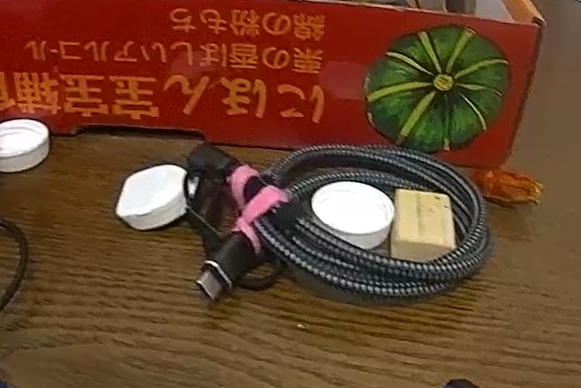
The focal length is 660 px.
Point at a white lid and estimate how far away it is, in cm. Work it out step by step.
Location: (359, 214)
Edges: (315, 192), (390, 228)
Size in pixels = sqrt((390 - 315)**2 + (228 - 192)**2) = 83 px
Real size ~ 3.1 cm
Distance = focal length * real size / size in pixels = 660 * 3.1 / 83 = 24.7 cm
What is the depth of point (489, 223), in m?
0.226
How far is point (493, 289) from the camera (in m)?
0.219
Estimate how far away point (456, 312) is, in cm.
21.1
